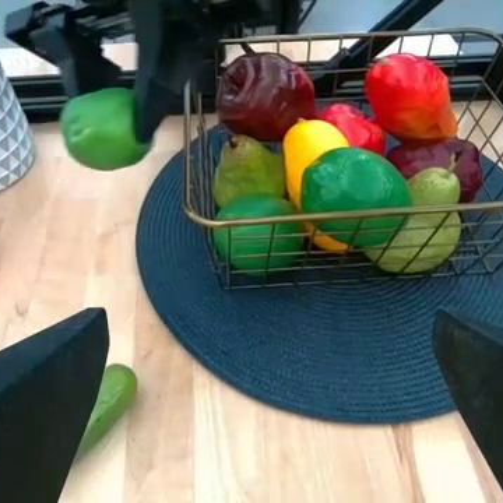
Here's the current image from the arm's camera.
Would the rough green oval fruit at (105, 147) survive a crop that discards the left half of the image?
1) yes
2) no
Answer:
2
Zoomed in at the top of this image and scrolling down, which of the cucumber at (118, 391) or the rough green oval fruit at (105, 147) comes into view first?
1) the cucumber
2) the rough green oval fruit
Answer:
2
After a left-right mirror of this image, would the cucumber sit in the right or left half?
1) left
2) right
Answer:
2
